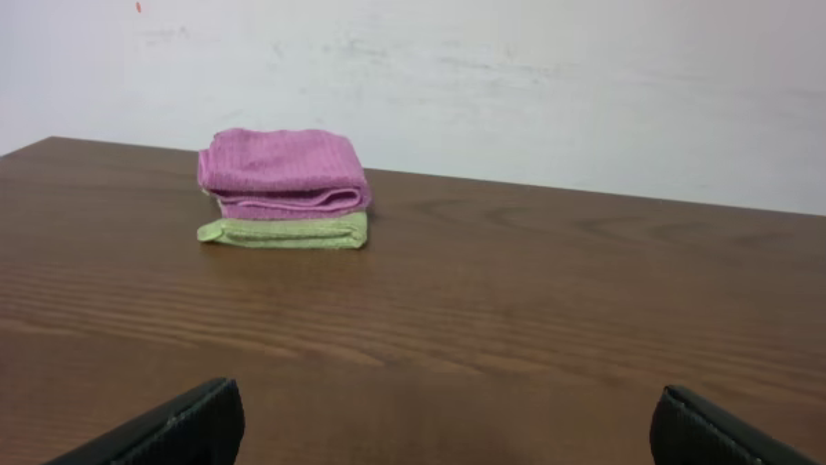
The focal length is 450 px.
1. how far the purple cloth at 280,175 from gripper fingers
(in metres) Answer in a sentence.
Measured from the fingertips, the purple cloth at 280,175 is 0.382 metres away.
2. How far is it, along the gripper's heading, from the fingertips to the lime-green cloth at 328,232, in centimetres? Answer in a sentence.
The forward distance from the fingertips along the approach axis to the lime-green cloth at 328,232 is 32.8 centimetres.
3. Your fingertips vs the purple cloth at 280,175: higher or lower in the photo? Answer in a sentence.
The fingertips are lower in the photo.
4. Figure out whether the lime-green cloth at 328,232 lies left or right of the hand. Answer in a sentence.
Relative to the gripper, the lime-green cloth at 328,232 is on the left.
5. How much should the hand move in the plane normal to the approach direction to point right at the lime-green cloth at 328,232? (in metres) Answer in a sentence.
To center the lime-green cloth at 328,232 on the tool axis, the gripper moves 0.113 metres left and 0.108 metres down.
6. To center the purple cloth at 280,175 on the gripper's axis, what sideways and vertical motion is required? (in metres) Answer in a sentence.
The sideways and vertical offset from the gripper's axis to the purple cloth at 280,175 is 0.157 metres left and 0.056 metres down.
